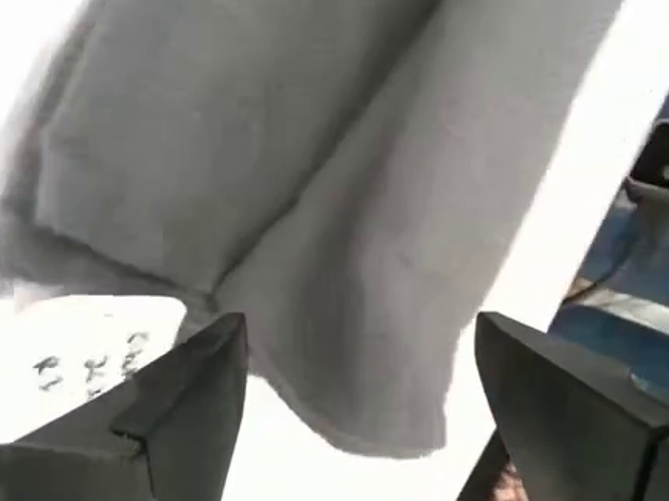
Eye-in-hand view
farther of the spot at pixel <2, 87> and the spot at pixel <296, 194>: The spot at pixel <296, 194>.
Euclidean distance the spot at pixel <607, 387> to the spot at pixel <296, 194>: 3.7 inches.
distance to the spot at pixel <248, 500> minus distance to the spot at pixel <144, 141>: 3.3 inches.
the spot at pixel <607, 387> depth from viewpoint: 2.8 inches.
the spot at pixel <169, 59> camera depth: 4.6 inches.
